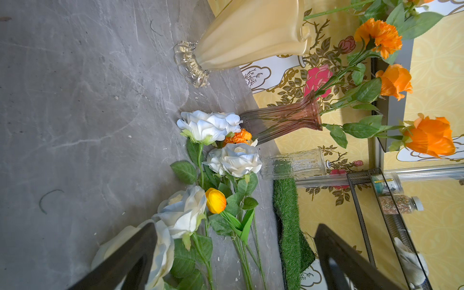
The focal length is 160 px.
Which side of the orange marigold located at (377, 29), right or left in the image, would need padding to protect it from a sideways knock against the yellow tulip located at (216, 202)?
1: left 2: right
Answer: 1
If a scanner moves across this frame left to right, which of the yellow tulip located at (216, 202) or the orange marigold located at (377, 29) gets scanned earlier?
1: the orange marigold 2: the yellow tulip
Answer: 2
